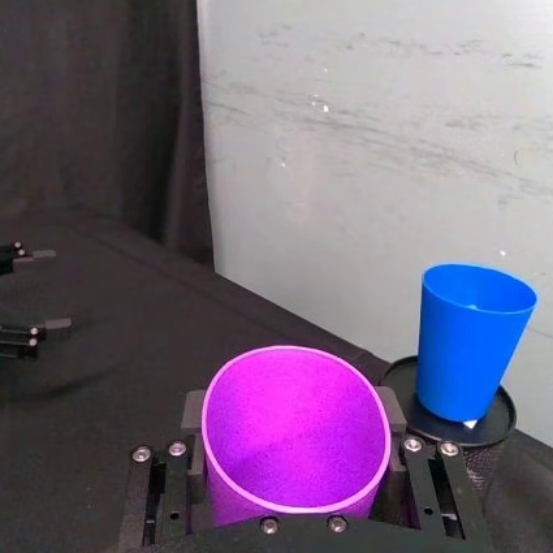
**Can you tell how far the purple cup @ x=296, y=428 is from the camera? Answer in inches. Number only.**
6.6

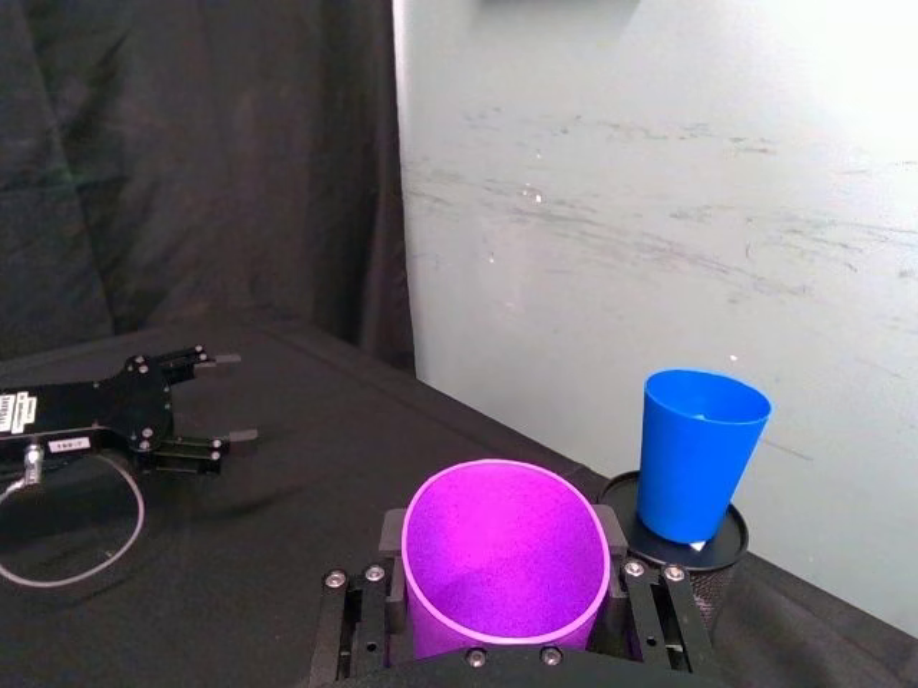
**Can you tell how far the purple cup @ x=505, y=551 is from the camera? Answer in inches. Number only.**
6.6

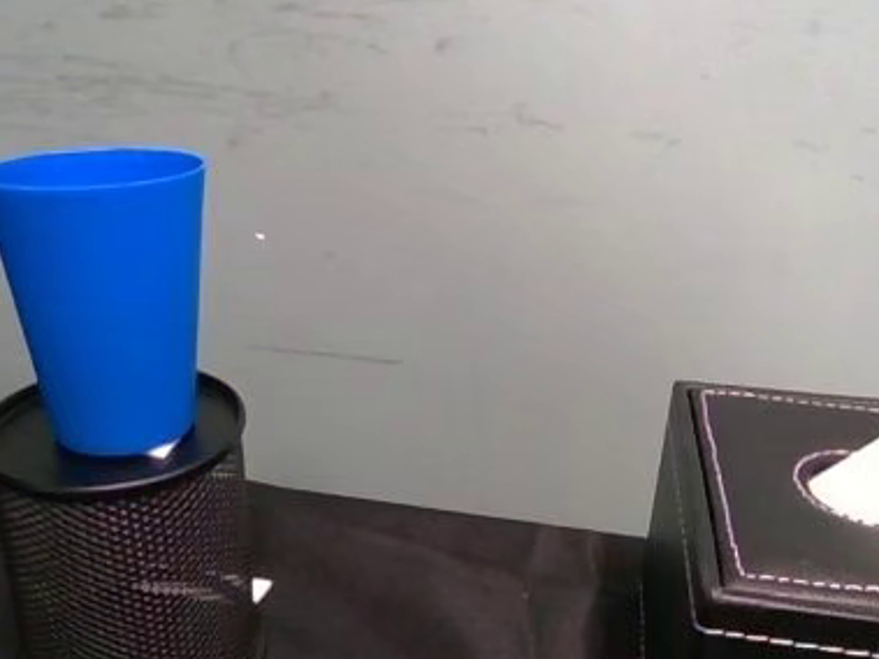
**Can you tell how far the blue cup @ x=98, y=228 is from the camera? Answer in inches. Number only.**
9.2

